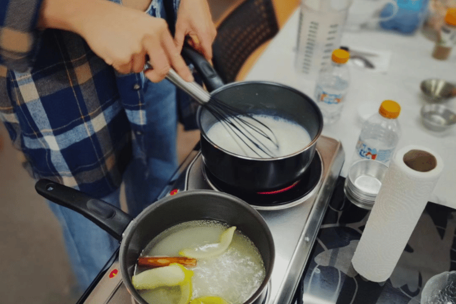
depth from camera for the lemon peel at (162,276)
Use centimetres.
64.8 cm.
I wonder if the paper towel roll is further away from the camera than the plastic water bottle at (333,86). Return a boolean.
False
depth check: the whisk at (231,119) vs the cinnamon stick, which is farther
The whisk.
Tell me: pixel (282,141) or pixel (60,195), which is nearer the camera?
Pixel (60,195).
How far off is pixel (156,117) from whoever took this picture, in centimetres?
105.2 cm.
distance the cinnamon stick at (165,261) and the whisk at (231,119)
Use centimetres.
26.9 cm.
